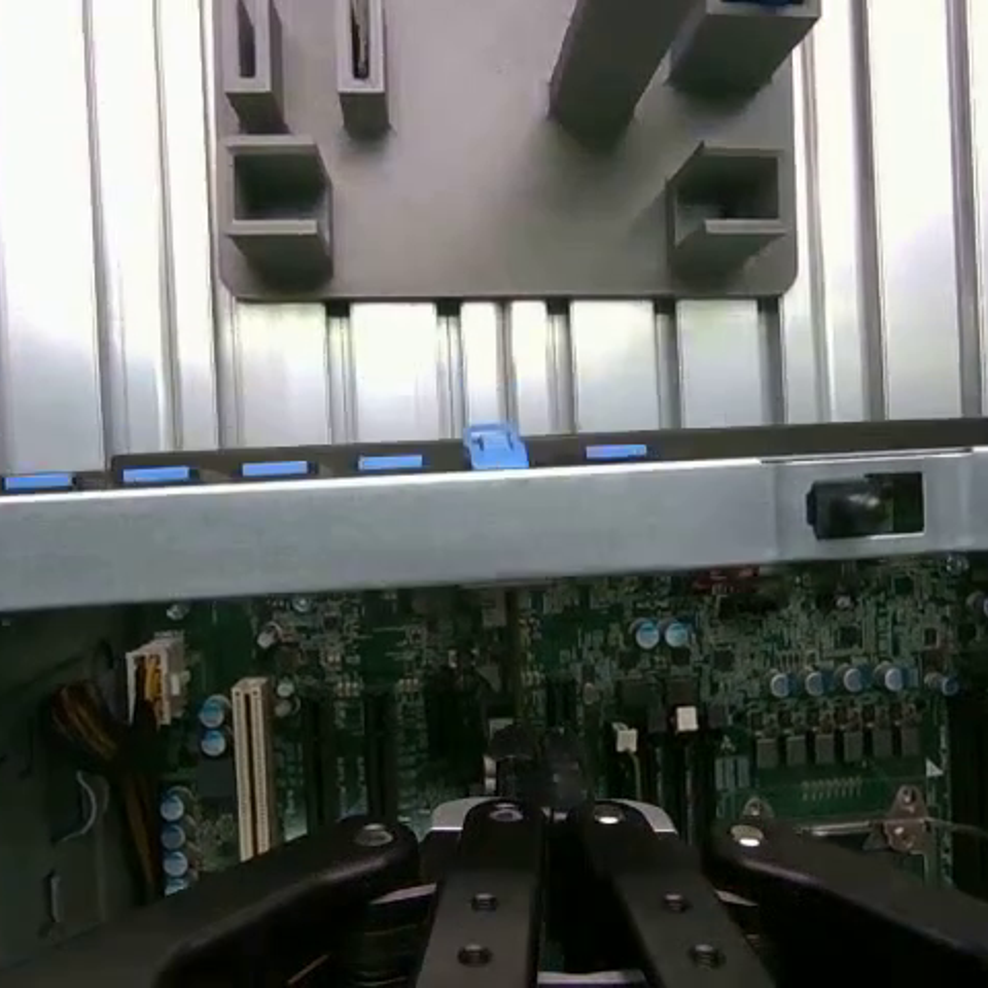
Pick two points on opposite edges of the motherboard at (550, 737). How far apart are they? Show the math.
Physical size ≈ 27.3 cm
Edge pixels: (162, 757), (947, 718)
Apparent size = √((947 - 162)² + (757 - 718)²) = 786 px
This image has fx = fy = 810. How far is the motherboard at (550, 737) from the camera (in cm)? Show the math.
Depth = focal length · physical size / apparent size = 810 · 27.3 / 786 = 28.1 cm
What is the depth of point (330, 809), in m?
0.270
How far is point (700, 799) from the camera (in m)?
0.278
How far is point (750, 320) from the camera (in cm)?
30.3
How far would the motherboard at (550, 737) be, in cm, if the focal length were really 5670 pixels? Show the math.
Depth = focal length · physical size / apparent size = 5670 · 27.3 / 786 = 196.9 cm
